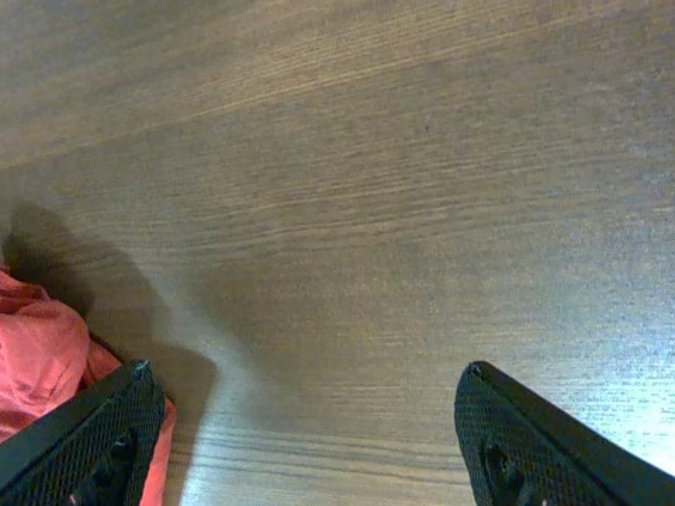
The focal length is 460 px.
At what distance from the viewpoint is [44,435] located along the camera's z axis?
0.06 metres

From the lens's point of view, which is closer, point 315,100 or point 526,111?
point 526,111

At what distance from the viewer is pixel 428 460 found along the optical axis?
31.2 centimetres

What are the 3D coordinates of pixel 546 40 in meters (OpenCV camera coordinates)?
(0.114, -0.117, 0.256)

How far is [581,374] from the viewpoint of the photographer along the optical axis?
27.9 centimetres

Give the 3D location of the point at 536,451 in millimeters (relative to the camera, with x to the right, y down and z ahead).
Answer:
(29, 29, 68)

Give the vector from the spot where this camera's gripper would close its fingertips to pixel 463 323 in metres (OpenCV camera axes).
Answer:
(0.085, 0.010, 0.197)

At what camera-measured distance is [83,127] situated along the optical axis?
1.126 feet

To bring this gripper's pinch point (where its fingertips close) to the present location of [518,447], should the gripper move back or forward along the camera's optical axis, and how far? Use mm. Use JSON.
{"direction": "back", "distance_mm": 23}

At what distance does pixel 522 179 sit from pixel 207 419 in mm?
286

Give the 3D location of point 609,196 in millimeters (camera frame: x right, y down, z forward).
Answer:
(149, -31, 260)

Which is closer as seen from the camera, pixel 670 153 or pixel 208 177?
pixel 670 153

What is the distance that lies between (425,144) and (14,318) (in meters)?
0.32

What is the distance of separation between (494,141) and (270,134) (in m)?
0.14

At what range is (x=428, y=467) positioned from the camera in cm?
31.3

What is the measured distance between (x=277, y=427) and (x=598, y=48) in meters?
0.32

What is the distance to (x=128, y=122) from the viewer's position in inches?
13.07

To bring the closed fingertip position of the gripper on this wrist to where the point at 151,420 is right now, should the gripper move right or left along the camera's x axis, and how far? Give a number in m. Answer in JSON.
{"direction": "left", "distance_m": 0.030}

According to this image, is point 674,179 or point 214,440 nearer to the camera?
point 674,179

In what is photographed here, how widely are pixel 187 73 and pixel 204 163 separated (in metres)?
0.06

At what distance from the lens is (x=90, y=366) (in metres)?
0.35

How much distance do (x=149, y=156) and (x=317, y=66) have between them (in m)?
0.14

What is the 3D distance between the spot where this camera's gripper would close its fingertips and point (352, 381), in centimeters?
23.0

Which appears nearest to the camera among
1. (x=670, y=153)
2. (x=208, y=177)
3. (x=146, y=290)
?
(x=670, y=153)

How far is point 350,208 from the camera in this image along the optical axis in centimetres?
29.9

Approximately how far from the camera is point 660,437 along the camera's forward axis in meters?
0.27

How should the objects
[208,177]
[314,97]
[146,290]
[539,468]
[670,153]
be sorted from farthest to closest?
[146,290] > [208,177] > [314,97] > [670,153] > [539,468]
